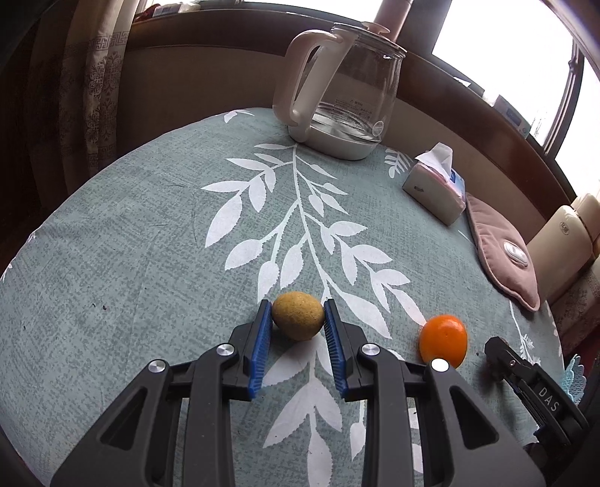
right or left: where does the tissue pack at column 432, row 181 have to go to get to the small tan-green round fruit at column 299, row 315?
Left
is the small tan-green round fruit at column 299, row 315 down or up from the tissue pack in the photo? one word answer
Down
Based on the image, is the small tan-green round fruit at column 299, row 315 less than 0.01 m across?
No
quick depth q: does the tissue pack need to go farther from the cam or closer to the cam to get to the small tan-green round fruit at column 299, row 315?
Closer
